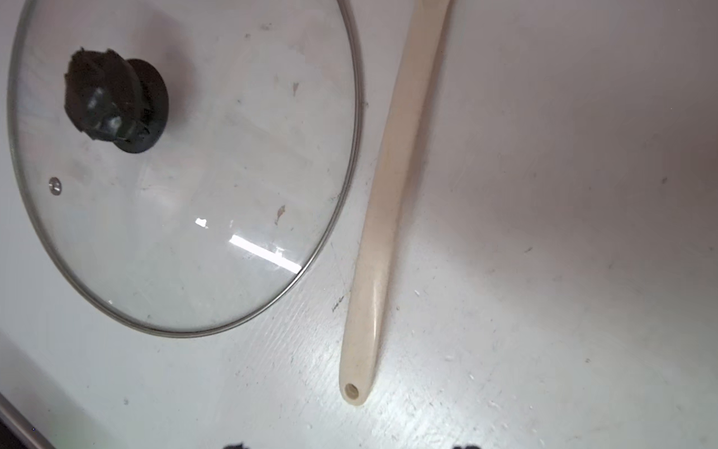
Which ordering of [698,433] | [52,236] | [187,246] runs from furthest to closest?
[52,236] > [187,246] > [698,433]

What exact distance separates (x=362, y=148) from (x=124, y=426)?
9.31 inches

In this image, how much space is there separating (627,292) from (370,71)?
0.510 feet

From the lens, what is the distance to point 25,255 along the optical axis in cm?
27.0

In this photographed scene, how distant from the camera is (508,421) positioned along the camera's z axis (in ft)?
0.587

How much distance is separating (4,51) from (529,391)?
1.287 feet

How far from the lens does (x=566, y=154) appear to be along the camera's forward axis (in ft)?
0.566

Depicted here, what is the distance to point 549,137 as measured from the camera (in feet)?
0.573

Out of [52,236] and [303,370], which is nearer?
[303,370]

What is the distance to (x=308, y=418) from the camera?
20.9 centimetres

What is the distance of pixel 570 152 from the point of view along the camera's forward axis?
0.565 feet

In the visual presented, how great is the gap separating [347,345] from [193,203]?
122mm

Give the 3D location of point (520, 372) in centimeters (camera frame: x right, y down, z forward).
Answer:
(7.8, 6.8, 17.7)

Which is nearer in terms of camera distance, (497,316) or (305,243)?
(497,316)

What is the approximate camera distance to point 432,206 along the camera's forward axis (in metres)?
0.189

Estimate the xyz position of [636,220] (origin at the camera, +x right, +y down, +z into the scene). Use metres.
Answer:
(0.121, -0.001, 0.165)

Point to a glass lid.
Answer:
(201,163)

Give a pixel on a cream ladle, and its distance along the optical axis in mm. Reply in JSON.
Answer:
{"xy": [391, 170], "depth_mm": 193}

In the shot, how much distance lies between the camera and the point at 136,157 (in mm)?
238
